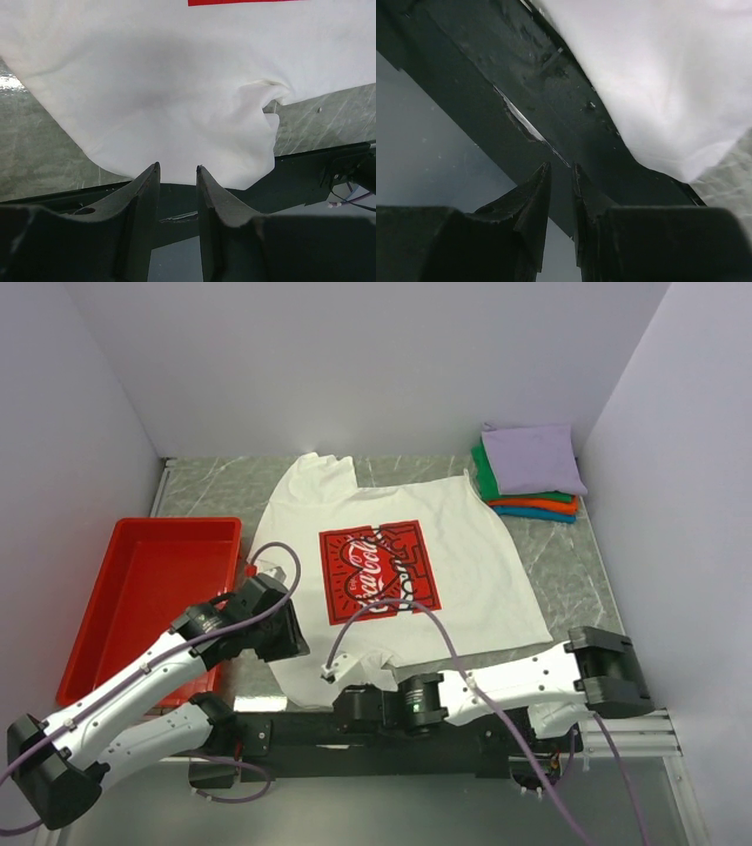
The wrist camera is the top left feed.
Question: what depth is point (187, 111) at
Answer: 25.6 cm

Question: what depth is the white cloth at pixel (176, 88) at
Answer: 23.8 cm

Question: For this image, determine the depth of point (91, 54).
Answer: 19.3 cm

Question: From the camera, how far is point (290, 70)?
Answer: 28.6 cm

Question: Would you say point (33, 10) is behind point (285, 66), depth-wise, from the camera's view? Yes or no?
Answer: no

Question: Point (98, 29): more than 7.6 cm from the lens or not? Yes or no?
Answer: yes

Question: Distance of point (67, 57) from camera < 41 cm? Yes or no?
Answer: yes

